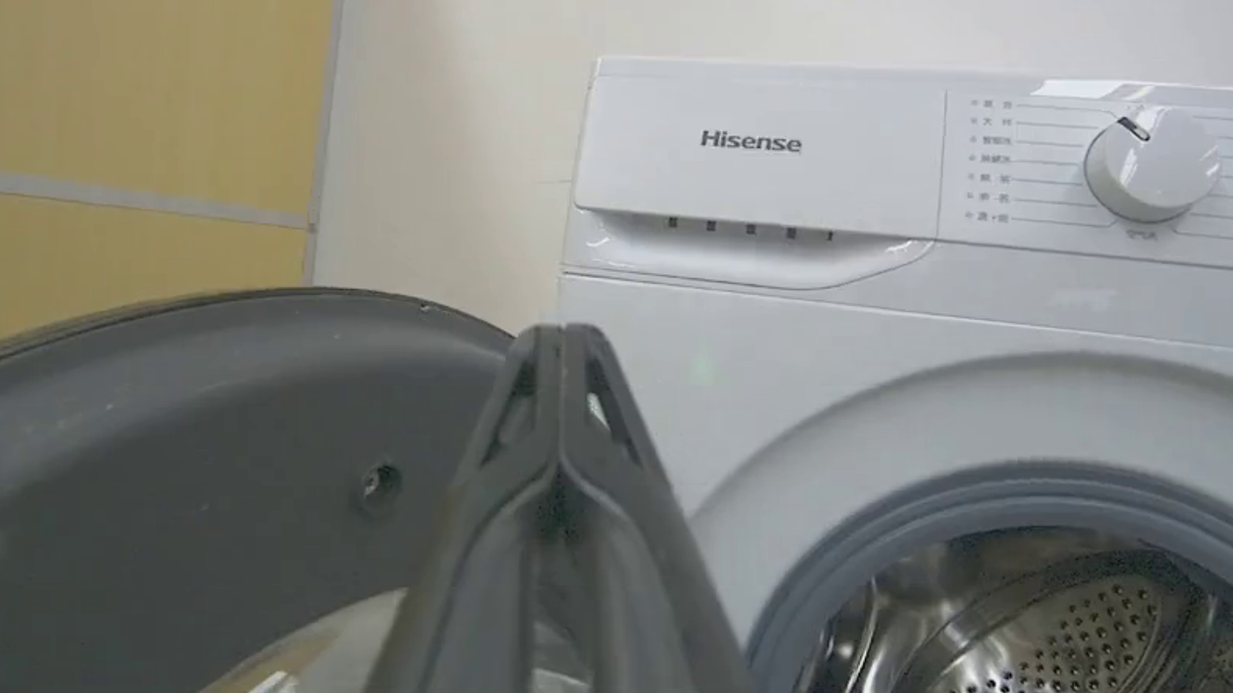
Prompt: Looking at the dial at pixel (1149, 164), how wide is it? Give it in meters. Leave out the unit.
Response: 0.063

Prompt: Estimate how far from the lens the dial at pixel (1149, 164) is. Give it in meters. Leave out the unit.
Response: 0.373

